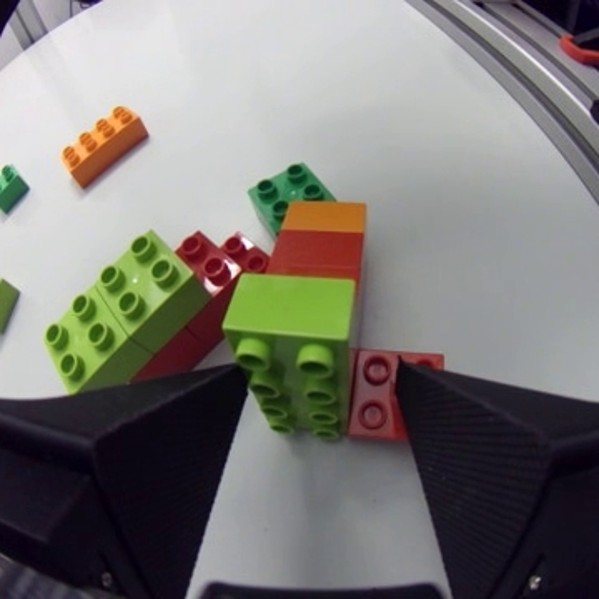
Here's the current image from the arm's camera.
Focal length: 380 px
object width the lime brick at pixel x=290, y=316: 3 cm
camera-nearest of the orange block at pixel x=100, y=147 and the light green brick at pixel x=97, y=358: the light green brick
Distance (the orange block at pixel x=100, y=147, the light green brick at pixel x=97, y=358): 18 cm
